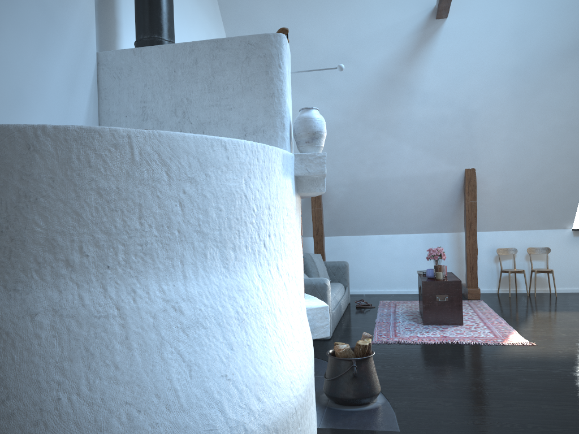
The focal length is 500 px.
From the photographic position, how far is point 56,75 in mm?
2753

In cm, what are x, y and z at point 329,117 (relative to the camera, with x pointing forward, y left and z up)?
(683, -54, 135)

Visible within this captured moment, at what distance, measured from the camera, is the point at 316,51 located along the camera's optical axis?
20.5 feet

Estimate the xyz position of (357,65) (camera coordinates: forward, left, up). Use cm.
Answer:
(630, -85, 190)

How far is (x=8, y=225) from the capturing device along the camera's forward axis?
6.05 feet

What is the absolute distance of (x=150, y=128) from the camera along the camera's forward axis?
10.1 feet

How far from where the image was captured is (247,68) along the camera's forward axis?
9.70 feet

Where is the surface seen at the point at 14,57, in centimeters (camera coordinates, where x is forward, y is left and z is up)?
(245, 134, 78)

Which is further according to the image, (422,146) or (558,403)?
(422,146)

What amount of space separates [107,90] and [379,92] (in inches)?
164

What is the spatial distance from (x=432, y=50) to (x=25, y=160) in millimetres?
5306

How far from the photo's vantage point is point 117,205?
1.97m

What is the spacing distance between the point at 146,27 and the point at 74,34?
2.01 ft

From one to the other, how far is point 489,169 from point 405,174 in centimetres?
115

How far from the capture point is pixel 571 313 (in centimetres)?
590

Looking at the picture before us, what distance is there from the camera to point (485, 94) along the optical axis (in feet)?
20.7

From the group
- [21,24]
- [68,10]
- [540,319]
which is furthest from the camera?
[540,319]

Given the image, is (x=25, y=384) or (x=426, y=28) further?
(x=426, y=28)

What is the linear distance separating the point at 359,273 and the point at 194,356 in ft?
21.0

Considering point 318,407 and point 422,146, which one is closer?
point 318,407

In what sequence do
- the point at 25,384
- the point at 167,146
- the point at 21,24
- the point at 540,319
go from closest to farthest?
1. the point at 25,384
2. the point at 167,146
3. the point at 21,24
4. the point at 540,319

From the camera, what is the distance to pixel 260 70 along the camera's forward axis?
9.65 ft

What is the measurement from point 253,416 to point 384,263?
252 inches
